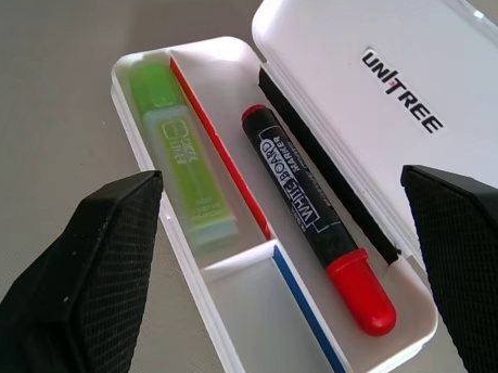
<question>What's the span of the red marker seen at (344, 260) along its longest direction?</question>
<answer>13 cm</answer>
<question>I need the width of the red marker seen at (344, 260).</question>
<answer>2 cm</answer>
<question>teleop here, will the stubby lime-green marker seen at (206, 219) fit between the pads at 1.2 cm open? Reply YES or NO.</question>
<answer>NO</answer>
